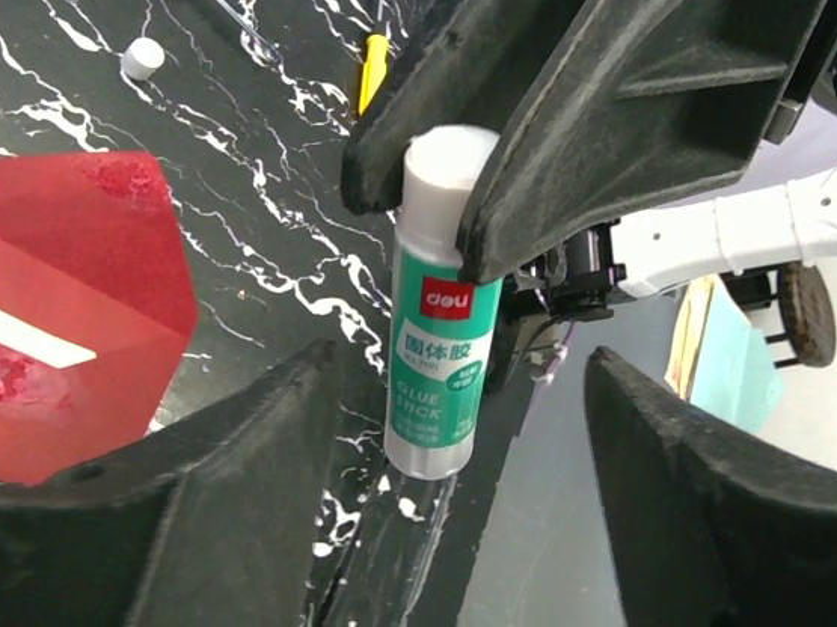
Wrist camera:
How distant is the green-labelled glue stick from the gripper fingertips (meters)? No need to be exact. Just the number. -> 0.05
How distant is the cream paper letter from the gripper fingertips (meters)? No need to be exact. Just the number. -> 0.30
